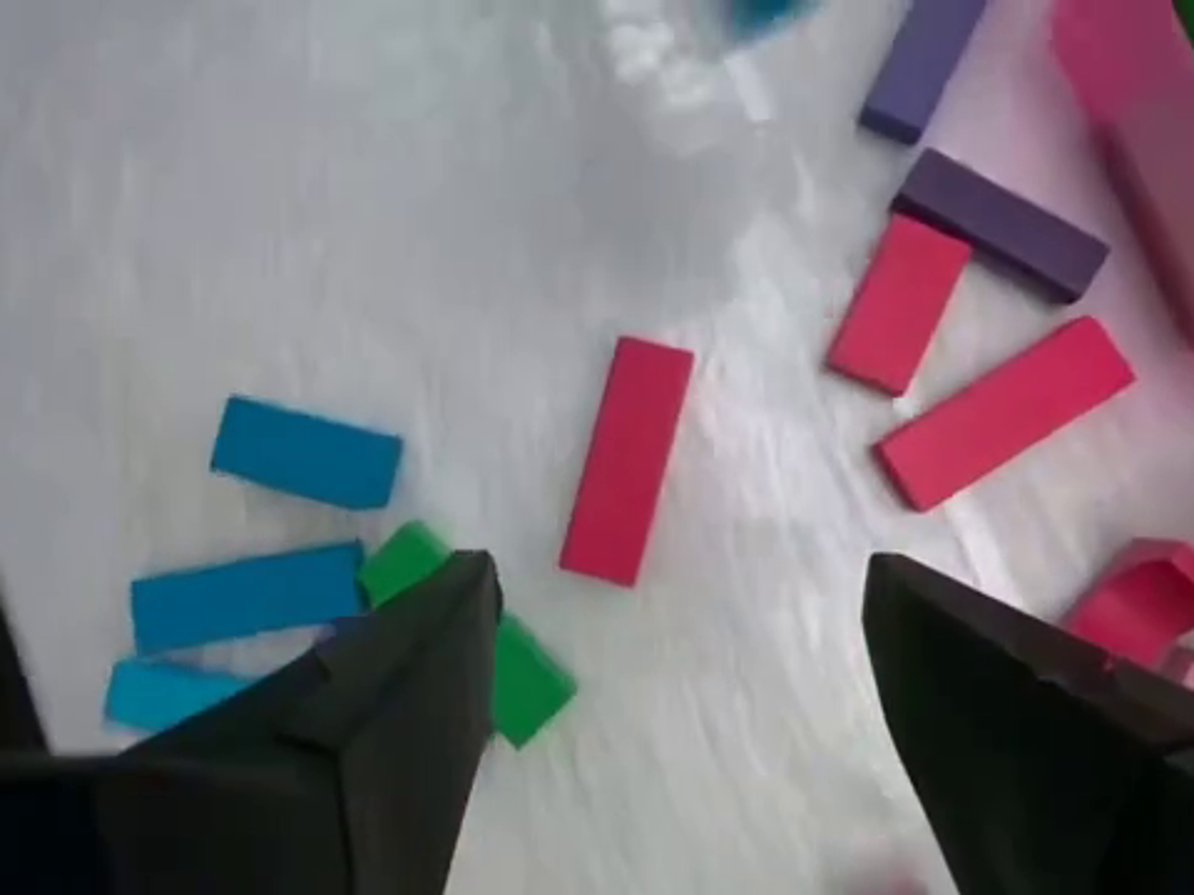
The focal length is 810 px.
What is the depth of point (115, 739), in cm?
32.4
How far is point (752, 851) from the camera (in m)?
0.299
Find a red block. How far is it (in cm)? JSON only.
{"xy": [650, 371], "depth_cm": 29.8}
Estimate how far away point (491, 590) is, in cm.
10.0
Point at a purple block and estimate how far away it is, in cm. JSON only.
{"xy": [948, 197], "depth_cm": 29.3}
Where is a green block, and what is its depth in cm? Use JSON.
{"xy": [411, 555], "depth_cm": 30.1}
